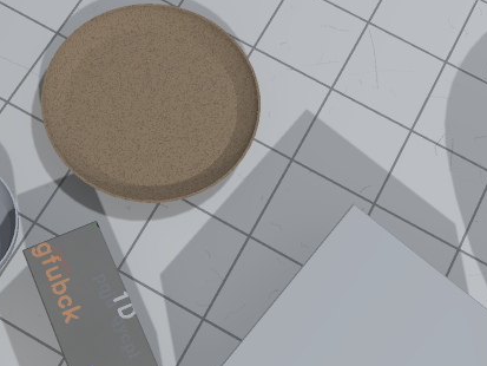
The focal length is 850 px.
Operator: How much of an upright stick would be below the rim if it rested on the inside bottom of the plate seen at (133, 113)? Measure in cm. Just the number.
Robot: 0.9
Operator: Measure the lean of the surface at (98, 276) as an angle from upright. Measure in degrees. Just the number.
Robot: 90
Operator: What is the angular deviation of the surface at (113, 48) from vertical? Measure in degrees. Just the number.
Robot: 90
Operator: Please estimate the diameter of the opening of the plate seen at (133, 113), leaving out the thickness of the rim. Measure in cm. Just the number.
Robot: 13.3
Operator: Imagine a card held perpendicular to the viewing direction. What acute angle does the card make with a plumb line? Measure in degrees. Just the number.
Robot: 69
